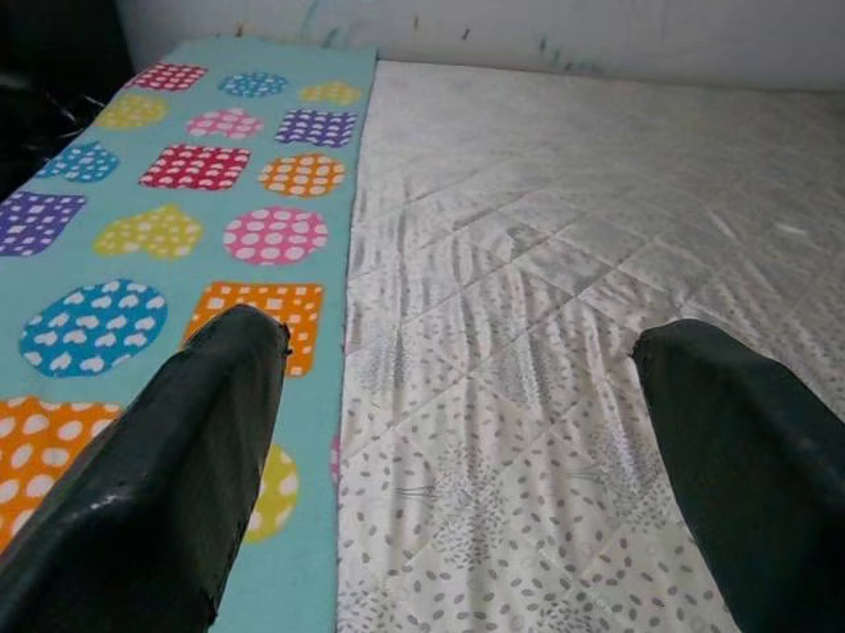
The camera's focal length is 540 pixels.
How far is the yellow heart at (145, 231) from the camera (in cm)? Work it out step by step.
True size ≈ 11.9 cm
Opposite edges: (102, 231), (201, 231)
Apparent size = 201 − 102 = 99 px
Depth = focal length × true size ÷ apparent size = 540 × 11.9 ÷ 99 = 64.9 cm
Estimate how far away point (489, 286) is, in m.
0.655
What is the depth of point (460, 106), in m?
1.085
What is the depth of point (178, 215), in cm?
71.3
